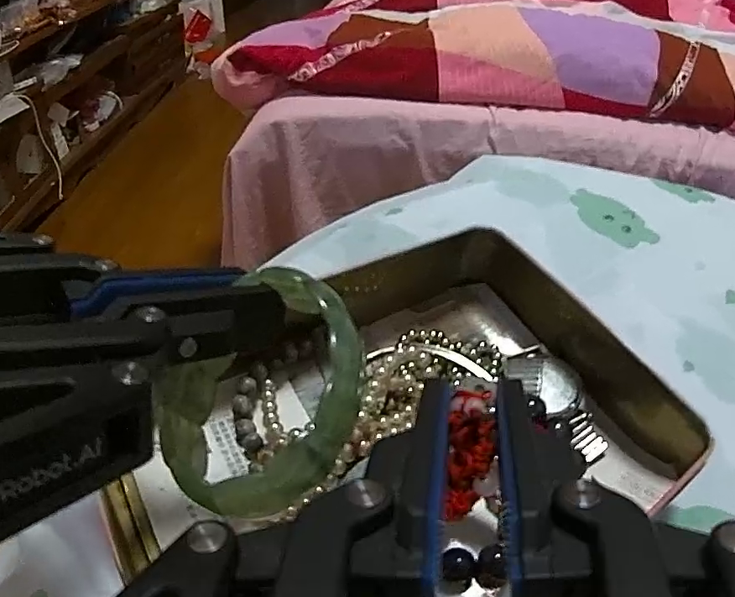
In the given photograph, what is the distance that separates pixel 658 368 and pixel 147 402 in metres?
0.233

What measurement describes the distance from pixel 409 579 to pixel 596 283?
0.240 m

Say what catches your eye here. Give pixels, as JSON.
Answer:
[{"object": "pearl strands", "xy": [385, 401]}, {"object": "red knotted cord", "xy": [469, 431]}]

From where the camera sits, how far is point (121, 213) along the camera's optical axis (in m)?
1.421

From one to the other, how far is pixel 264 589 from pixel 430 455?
0.131 feet

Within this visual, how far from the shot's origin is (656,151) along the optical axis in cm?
71.7

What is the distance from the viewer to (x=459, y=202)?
324 mm

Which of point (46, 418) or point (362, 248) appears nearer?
point (46, 418)

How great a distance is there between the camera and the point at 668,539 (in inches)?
2.58

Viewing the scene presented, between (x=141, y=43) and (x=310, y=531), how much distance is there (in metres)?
2.115

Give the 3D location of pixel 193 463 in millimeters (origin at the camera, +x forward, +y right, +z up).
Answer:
(125, -47, -43)

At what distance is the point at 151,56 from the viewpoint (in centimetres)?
180.1

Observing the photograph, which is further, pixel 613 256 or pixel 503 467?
pixel 613 256

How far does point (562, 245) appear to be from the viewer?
290 millimetres

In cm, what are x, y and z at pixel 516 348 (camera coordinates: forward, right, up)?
(23.6, 7.0, -2.4)

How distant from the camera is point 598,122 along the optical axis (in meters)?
0.736

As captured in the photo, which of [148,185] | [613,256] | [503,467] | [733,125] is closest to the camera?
[503,467]

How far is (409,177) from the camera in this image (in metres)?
0.799
